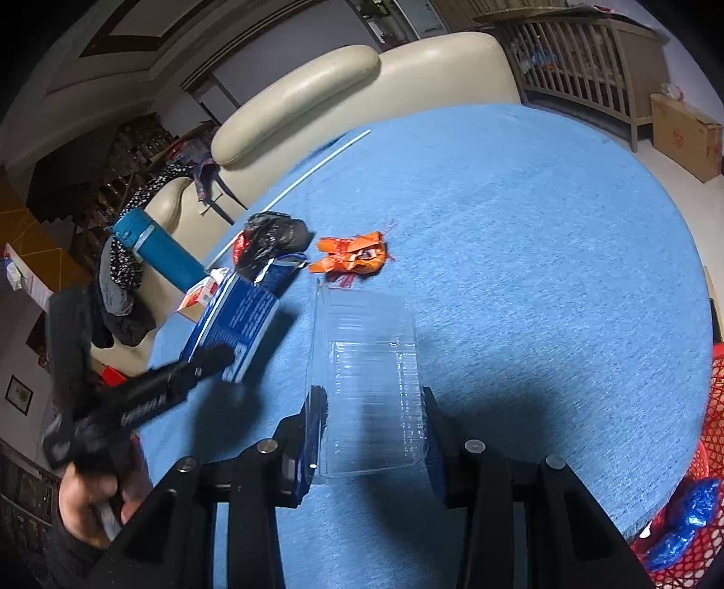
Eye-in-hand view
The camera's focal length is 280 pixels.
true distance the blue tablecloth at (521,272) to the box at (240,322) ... 21 cm
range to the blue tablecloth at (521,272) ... 17 cm
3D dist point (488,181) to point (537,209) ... 7 cm
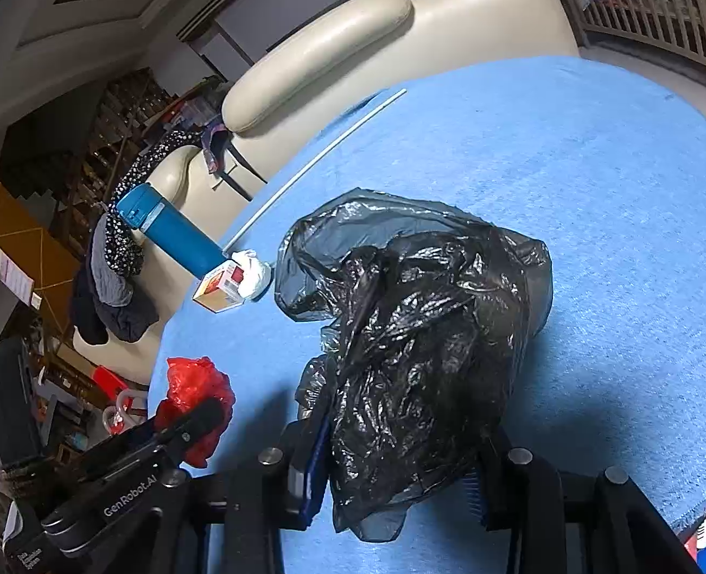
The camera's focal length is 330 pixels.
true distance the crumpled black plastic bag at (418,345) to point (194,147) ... 109 cm
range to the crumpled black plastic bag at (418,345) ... 9 cm
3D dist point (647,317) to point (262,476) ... 19 cm
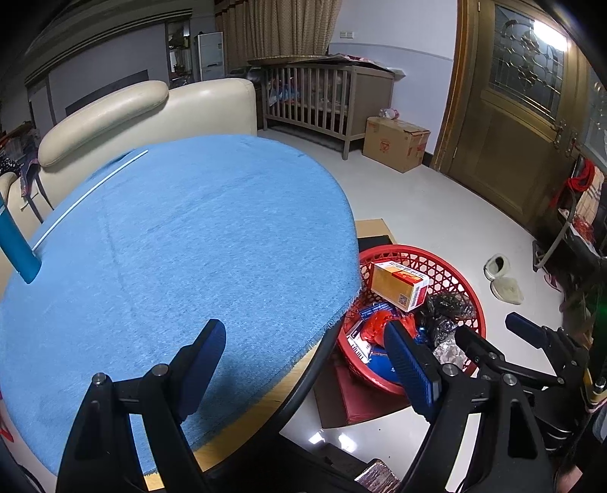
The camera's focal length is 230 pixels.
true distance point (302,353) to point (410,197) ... 160 cm
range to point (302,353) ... 20 cm
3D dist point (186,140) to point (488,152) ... 219 cm
